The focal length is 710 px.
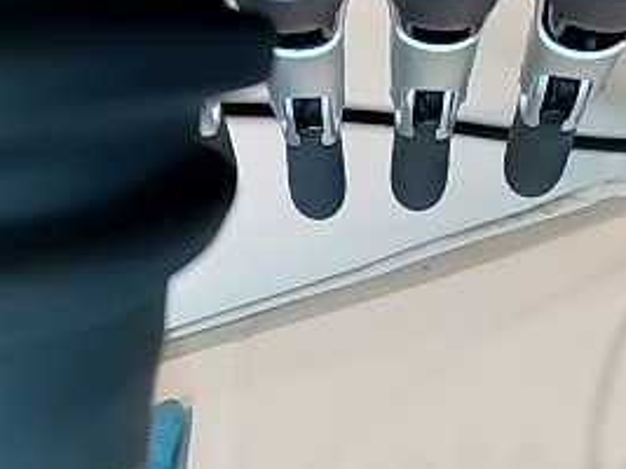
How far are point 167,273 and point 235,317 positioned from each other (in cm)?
32.7

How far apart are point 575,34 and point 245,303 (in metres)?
0.274

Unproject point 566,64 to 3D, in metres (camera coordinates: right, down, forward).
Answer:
(0.047, -0.031, 0.127)

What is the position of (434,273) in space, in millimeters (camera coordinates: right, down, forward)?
(54, 18, 308)

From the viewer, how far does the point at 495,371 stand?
283mm

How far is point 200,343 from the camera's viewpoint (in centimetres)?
42.5

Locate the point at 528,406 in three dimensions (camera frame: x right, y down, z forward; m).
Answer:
(0.085, 0.068, 0.268)

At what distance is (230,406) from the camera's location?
412 mm

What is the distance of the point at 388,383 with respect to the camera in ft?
1.070

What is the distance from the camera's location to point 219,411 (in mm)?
418

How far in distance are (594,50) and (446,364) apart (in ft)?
0.655

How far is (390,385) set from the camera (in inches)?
12.78

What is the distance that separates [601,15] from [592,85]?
3.3cm

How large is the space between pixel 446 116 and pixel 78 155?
0.365ft

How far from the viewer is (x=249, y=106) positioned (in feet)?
0.932

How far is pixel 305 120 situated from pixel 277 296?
0.214m

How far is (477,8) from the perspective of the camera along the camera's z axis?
11.6cm

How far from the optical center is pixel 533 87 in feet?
0.466
